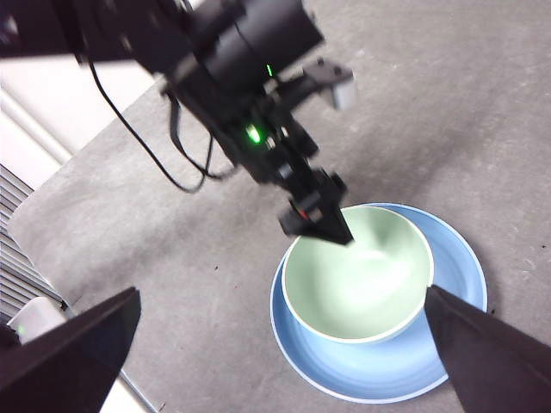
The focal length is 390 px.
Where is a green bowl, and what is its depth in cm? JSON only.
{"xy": [358, 292], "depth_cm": 38.8}
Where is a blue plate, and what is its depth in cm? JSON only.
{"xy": [399, 369], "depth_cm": 33.3}
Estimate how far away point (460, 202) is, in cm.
41.4
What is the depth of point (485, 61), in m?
0.53
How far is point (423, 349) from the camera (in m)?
0.34
